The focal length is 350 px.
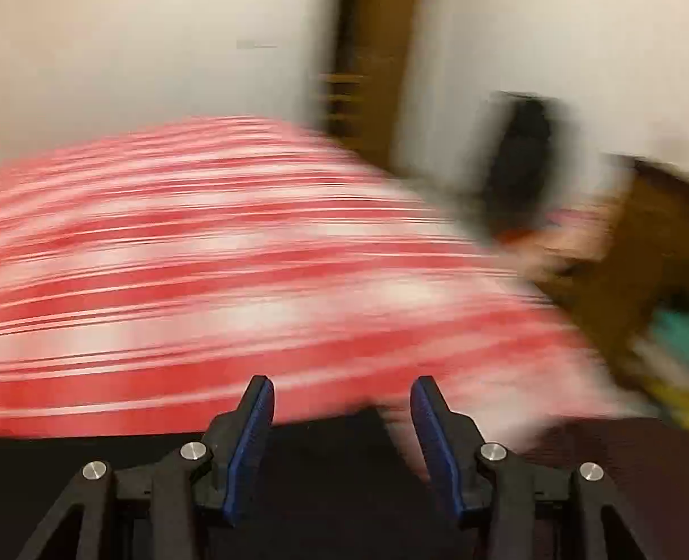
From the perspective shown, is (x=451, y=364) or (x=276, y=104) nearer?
(x=451, y=364)

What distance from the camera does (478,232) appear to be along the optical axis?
210.3cm

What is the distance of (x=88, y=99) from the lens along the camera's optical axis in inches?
56.92

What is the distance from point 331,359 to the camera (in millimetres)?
292

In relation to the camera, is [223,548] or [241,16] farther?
[241,16]

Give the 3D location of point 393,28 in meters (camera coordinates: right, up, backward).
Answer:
(0.355, 1.813, -2.016)

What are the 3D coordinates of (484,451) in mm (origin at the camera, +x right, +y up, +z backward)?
(34, -41, -72)

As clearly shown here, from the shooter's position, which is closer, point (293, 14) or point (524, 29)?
point (524, 29)

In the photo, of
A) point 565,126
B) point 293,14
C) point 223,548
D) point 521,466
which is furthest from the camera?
point 293,14

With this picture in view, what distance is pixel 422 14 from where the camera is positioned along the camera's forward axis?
211.2 centimetres

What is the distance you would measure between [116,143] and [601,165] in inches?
84.61

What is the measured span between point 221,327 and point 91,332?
141 mm

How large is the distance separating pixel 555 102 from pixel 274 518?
2113 mm

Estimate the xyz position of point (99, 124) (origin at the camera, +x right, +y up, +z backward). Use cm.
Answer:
(-147.7, 96.2, -157.3)

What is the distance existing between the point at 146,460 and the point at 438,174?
8.989ft

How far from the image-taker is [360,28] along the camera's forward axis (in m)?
1.983

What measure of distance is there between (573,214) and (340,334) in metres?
1.571

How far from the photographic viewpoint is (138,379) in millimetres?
245

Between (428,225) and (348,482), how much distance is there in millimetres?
451

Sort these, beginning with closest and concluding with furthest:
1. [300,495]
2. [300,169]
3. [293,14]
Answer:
[300,495]
[300,169]
[293,14]

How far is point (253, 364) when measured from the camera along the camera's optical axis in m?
0.277

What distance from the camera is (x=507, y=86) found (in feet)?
5.788

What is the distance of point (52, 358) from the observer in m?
0.238
